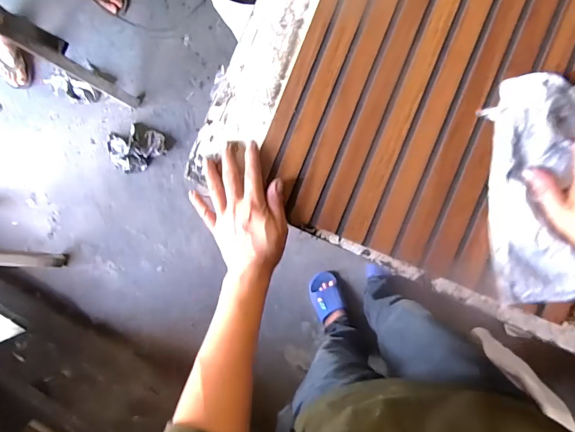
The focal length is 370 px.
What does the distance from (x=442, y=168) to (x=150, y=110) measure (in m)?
1.152

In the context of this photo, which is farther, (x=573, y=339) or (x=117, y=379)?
(x=117, y=379)

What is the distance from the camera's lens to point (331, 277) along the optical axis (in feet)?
4.070

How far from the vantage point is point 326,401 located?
499 millimetres

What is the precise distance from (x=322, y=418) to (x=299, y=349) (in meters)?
0.784

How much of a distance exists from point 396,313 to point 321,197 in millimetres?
479

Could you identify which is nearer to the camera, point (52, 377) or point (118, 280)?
point (52, 377)

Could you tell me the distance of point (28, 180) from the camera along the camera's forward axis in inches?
52.24

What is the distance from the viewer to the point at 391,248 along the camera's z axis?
0.425 meters

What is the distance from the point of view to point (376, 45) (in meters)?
0.422

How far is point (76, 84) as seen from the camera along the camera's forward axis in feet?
4.302

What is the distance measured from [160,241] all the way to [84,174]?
380mm

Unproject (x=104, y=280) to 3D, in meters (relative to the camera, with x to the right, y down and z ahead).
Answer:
(-0.661, 0.232, 1.309)

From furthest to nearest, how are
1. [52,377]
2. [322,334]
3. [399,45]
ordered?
[322,334] > [52,377] > [399,45]

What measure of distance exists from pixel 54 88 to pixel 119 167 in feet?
1.360

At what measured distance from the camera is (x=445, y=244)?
16.61 inches

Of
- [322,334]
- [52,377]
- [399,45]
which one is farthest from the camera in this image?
[322,334]

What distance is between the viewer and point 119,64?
132.1 centimetres

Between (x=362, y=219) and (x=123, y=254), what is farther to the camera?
(x=123, y=254)

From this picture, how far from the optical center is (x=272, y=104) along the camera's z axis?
17.59 inches

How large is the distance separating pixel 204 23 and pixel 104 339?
1.156 meters

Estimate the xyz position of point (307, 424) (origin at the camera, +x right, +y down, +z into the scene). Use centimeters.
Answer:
(2.4, 26.4, 48.7)

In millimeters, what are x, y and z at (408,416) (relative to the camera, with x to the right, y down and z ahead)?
(111, 185, 360)
